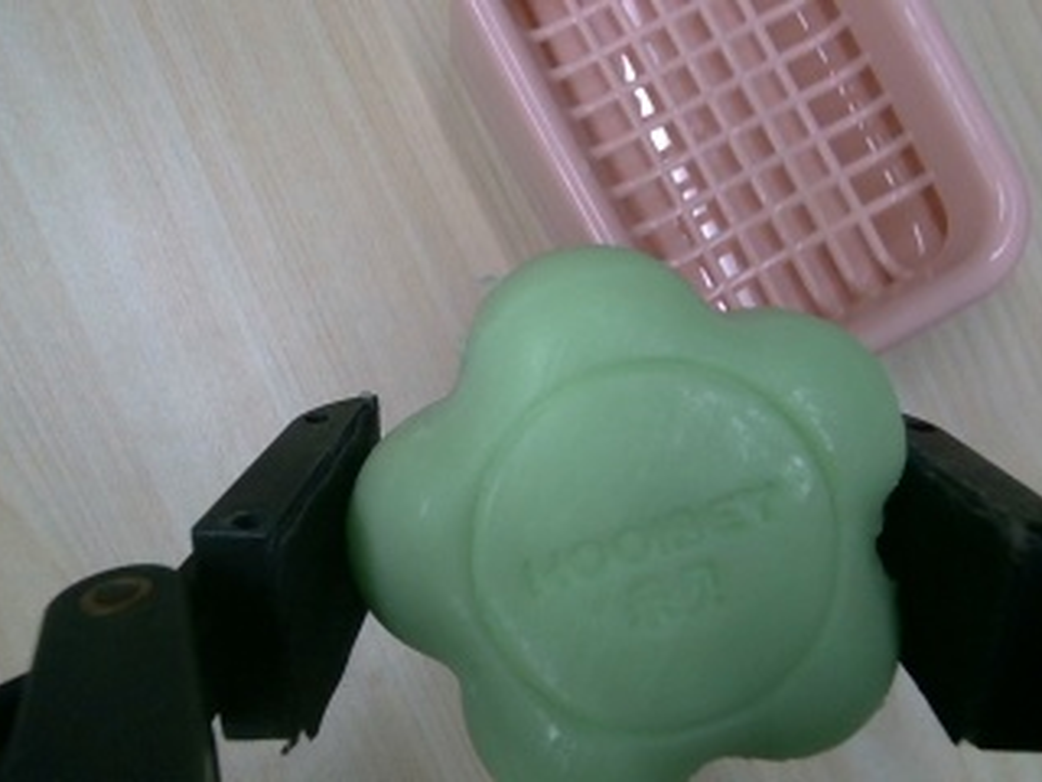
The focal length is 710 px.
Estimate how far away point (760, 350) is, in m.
0.07
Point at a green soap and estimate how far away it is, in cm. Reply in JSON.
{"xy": [630, 529], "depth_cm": 6.8}
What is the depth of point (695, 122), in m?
0.16
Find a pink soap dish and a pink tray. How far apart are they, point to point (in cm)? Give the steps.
Pink soap dish: at (740, 154), depth ~ 15.6 cm
Pink tray: at (971, 229), depth ~ 14.2 cm
Difference across the image ~ 4.7 cm
Depth difference = 15.6 - 14.2 = 1.4 cm
Straight-line distance = sqrt(difference across the image**2 + depth difference**2) = sqrt(4.7**2 + 1.4**2) = 4.9 cm
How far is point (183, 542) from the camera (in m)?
0.17
